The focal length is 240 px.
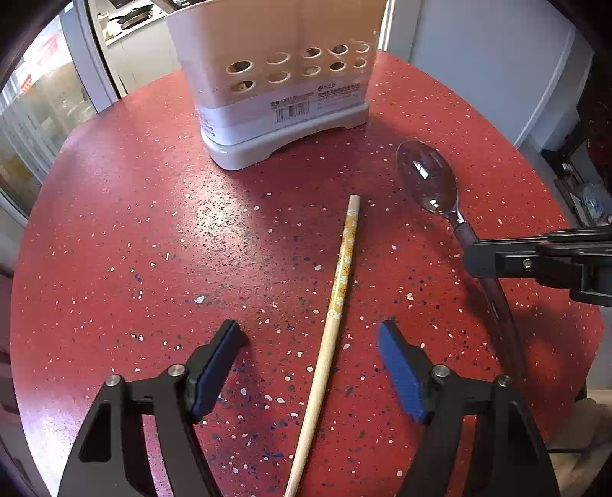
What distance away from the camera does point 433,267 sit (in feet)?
0.453

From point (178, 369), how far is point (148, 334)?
7.4 centimetres

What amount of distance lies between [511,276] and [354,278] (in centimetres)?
9.1

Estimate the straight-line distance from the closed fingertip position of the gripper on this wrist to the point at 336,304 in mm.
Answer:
21

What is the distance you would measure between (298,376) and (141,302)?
0.366ft

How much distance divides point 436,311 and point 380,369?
0.049 metres

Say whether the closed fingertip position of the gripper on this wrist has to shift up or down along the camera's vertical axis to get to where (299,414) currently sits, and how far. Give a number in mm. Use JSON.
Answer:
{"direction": "down", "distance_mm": 45}

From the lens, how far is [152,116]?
0.230m

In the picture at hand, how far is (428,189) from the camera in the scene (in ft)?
0.398

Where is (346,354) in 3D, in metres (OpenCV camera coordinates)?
(0.020, 0.050, 0.118)

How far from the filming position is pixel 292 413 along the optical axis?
0.105 metres

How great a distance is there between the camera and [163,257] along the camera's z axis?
141mm

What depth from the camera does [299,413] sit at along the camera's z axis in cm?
10.5

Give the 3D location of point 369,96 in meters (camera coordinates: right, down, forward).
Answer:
(0.073, -0.200, 0.228)

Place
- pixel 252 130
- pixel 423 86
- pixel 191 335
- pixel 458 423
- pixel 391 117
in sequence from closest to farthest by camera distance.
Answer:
1. pixel 458 423
2. pixel 191 335
3. pixel 252 130
4. pixel 391 117
5. pixel 423 86

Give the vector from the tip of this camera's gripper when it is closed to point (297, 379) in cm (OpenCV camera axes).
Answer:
(-0.6, 2.7, -1.8)

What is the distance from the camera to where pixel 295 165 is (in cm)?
17.3

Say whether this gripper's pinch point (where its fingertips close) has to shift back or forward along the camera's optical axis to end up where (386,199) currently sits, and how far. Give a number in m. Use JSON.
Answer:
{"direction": "forward", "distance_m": 0.029}

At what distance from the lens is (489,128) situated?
0.223 meters

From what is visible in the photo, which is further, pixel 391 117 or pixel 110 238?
pixel 391 117

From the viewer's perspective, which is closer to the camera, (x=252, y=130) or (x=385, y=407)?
(x=385, y=407)

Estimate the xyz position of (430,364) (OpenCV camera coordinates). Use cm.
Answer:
(4.7, 4.0, 7.7)

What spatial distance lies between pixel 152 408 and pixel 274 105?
7.13 inches

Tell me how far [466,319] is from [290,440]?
0.126 m

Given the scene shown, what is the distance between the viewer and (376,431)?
3.91 inches

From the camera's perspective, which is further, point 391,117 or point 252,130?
point 391,117

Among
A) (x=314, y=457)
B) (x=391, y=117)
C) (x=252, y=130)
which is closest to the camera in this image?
(x=314, y=457)
